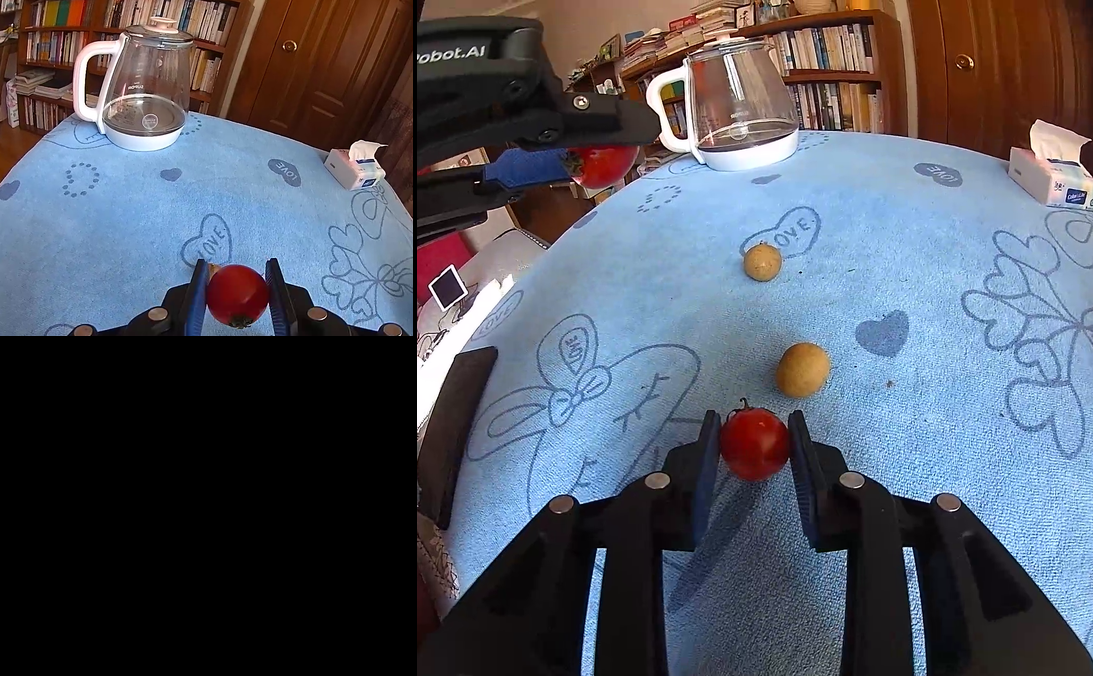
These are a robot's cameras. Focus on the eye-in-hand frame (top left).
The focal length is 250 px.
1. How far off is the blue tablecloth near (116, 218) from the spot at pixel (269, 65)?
1258 millimeters or so.
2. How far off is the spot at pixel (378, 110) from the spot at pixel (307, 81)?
450 millimeters or so.
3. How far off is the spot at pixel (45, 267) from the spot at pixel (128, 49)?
300 millimeters or so.
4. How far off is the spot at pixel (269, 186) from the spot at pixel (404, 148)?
876 millimeters or so.
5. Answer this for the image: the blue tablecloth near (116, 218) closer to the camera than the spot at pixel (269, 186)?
yes
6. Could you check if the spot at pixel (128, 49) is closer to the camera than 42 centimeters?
yes
